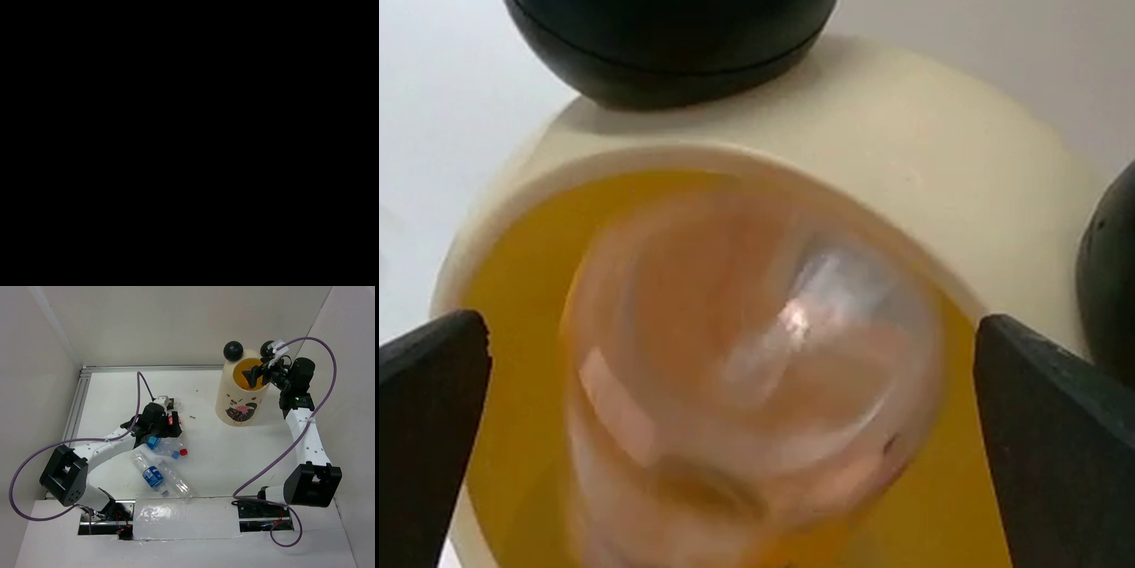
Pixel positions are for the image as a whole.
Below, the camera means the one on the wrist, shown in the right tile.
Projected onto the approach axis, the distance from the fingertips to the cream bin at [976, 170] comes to 4.3 cm.
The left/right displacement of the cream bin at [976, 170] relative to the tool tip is 5.0 cm to the right.
